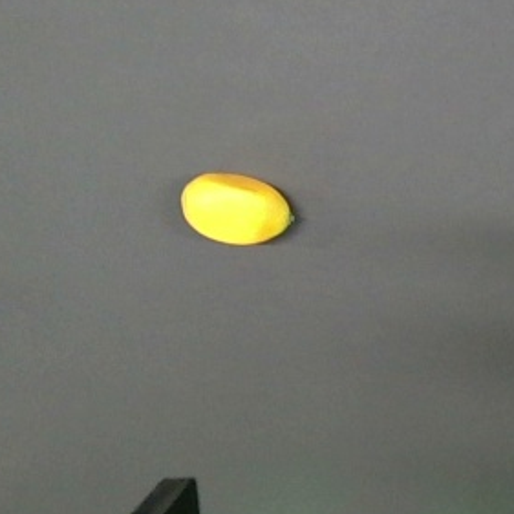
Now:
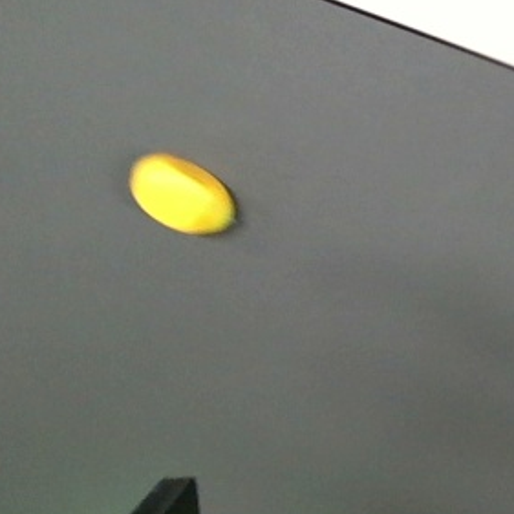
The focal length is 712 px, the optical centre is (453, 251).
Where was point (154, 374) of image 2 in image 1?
[263, 393]
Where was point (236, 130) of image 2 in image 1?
[268, 126]
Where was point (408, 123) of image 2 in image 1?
[439, 64]
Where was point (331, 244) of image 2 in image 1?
[398, 212]
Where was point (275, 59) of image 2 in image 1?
[284, 41]
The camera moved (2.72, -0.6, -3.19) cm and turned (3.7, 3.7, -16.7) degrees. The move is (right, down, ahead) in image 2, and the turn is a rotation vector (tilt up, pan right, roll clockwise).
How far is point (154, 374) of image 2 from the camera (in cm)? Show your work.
Match in image 1: (263, 393)
Lens distortion: small
With the camera's turn undone = (263, 393) rotated by (-3.7, -3.7, 16.7) degrees = (170, 375)
Disparity in x = 170 − 154 = 16 px
Pixels from centre = 170 − 453 = -283 px
Depth = (focal length × move right − pixels from centre × move ahead) / disparity = (712 × 2.72 − (-283) × (-3.19)) / 16 = (1936.64 − 902.77) / 16 = 1033.87 / 16 = 64.6 cm
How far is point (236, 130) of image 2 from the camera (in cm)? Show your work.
Match in image 1: (268, 126)
Lens distortion: small
With the camera's turn undone = (268, 126) rotated by (-3.7, -3.7, 16.7) degrees = (259, 116)
Disparity in x = 259 − 236 = 23 px
Pixels from centre = 259 − 453 = -194 px
Depth = (focal length × move right − pixels from centre × move ahead) / disparity = (712 × 2.72 − (-194) × (-3.19)) / 23 = (1936.64 − 618.86) / 23 = 1317.78 / 23 = 57.3 cm
